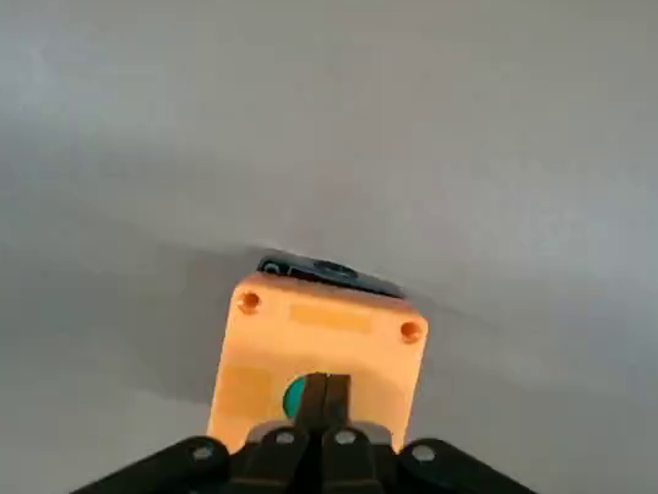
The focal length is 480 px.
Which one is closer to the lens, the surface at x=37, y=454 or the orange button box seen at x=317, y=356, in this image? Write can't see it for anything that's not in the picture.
The orange button box seen at x=317, y=356 is nearer the lens.
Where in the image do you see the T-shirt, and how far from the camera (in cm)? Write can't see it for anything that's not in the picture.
can't see it
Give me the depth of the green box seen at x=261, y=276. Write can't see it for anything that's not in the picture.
can't see it
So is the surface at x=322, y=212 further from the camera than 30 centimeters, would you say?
No.
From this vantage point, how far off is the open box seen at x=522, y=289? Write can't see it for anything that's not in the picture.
can't see it
